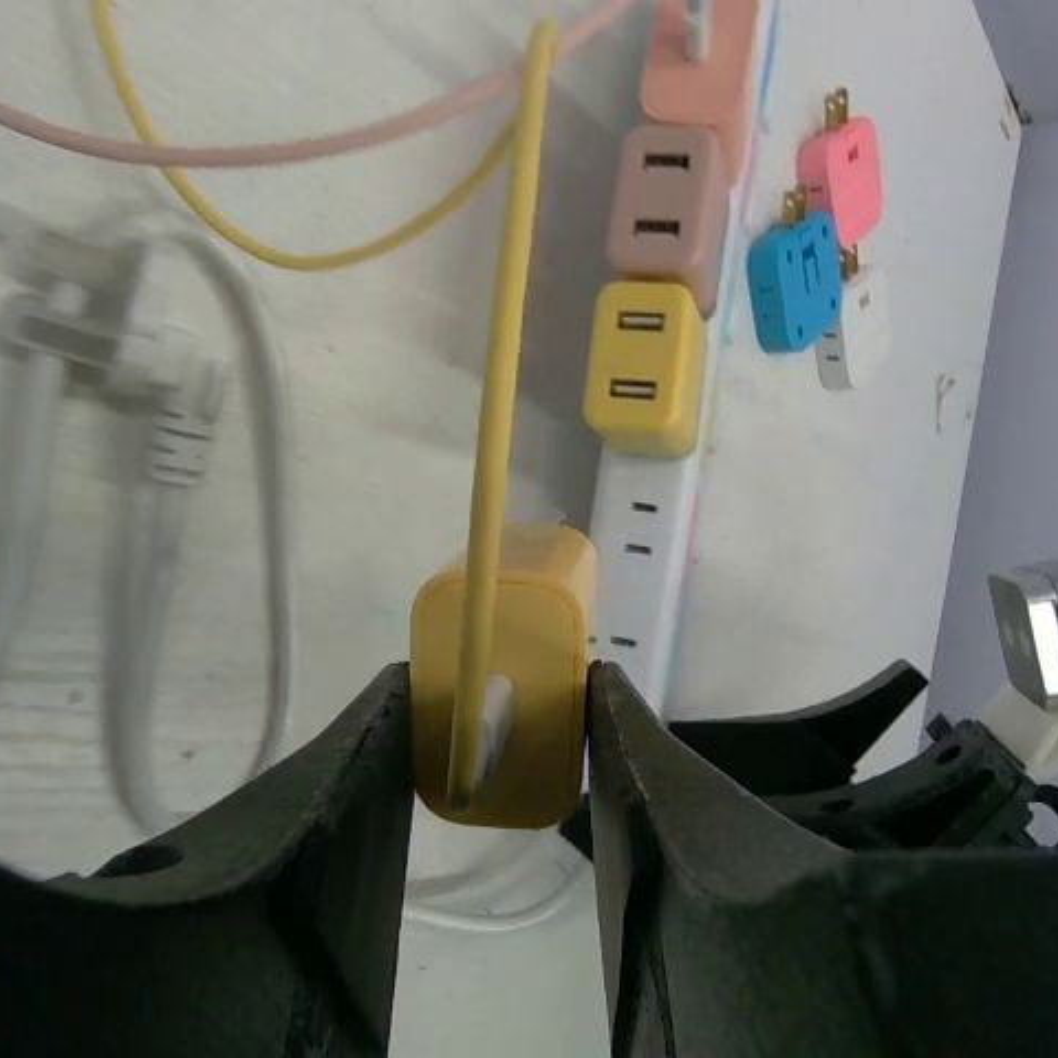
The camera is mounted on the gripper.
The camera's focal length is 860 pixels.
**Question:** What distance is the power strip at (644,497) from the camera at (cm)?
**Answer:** Roughly 25.6 centimeters from the viewpoint.

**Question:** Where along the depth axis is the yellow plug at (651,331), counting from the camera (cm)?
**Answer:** Looks like 22.1 centimeters.

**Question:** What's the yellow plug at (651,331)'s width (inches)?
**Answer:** My estimate is 1.2 inches.

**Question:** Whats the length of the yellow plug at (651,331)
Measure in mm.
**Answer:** 45 millimeters end to end.

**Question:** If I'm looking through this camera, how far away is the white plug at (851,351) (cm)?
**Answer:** 45.5 centimeters.

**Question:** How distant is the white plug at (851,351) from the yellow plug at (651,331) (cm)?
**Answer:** They're about 27.3 centimeters apart.

